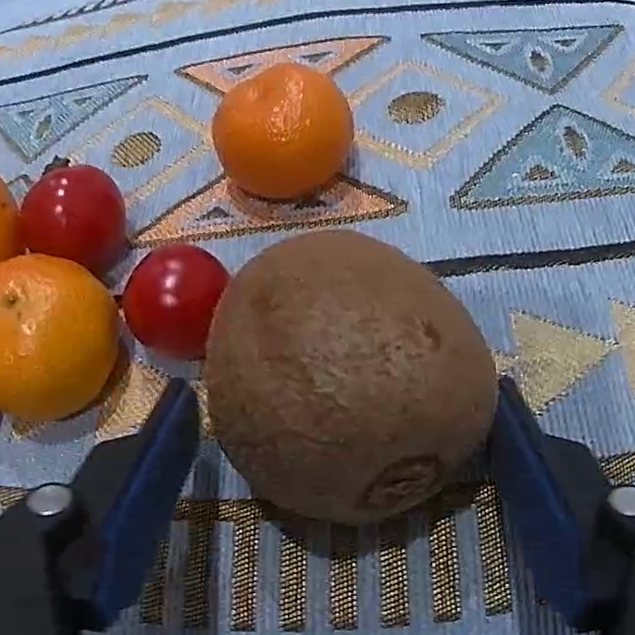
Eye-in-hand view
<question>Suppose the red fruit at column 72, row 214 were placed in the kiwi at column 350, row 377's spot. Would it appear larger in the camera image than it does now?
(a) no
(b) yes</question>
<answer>b</answer>
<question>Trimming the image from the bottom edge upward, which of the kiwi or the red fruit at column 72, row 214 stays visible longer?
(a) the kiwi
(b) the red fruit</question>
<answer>b</answer>
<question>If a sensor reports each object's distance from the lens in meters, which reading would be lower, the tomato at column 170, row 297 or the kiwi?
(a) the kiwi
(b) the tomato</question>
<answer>a</answer>
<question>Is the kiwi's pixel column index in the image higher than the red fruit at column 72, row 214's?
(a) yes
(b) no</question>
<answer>a</answer>
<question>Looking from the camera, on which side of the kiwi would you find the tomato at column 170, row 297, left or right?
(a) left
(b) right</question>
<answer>a</answer>
